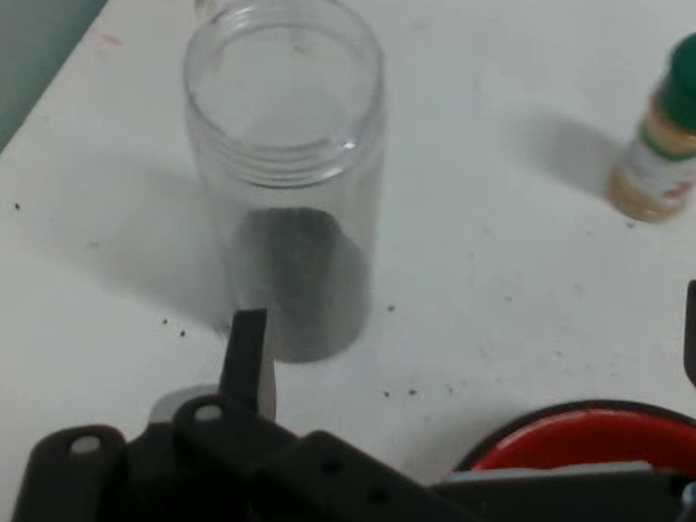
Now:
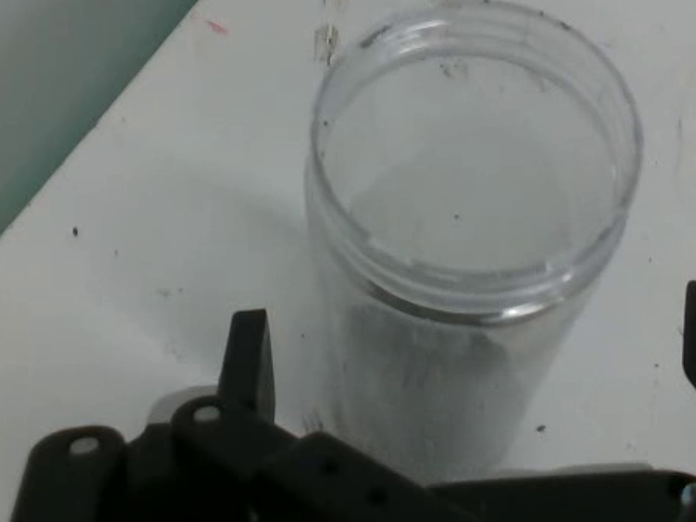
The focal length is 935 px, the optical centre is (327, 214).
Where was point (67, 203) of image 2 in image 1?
[6, 187]
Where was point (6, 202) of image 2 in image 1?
out of view
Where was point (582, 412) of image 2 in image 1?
[417, 294]
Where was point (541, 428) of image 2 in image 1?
[392, 308]
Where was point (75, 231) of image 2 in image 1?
[16, 206]
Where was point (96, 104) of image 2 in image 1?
[10, 123]
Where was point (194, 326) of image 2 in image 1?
[120, 267]
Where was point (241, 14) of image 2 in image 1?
[130, 28]
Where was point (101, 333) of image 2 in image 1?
[46, 281]
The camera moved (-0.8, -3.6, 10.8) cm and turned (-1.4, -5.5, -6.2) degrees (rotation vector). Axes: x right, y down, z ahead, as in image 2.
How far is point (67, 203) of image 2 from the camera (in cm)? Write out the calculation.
Match in image 1: (6, 187)
Lens distortion: small
Without the rotation = (6, 187) rotated by (1.4, 5.5, 6.2) degrees = (109, 136)
Shift in y = 136 - 203 = -67 px
Pixels from centre = 136 - 214 = -78 px
Depth = (focal length · move down - pixels from centre · move ahead) / shift = (935 · (-3.6) - (-78) · 10.8) / (-67) = (-3366 - (-842.4)) / (-67) = -2523.6 / (-67) = 37.7 cm
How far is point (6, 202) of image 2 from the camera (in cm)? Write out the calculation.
Match in image 1: out of view, so can't triangulate
Depth ≈ 58.8 cm
